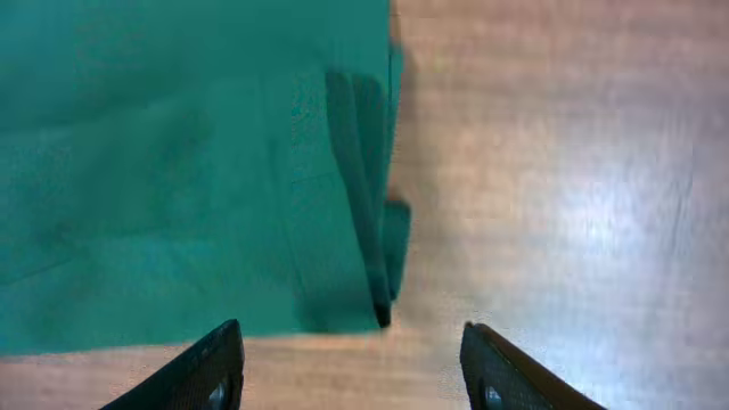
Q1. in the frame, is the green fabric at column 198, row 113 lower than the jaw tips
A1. No

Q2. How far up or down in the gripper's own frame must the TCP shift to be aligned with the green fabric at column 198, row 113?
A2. 4.2 centimeters up

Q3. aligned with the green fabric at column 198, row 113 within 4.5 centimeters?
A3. No

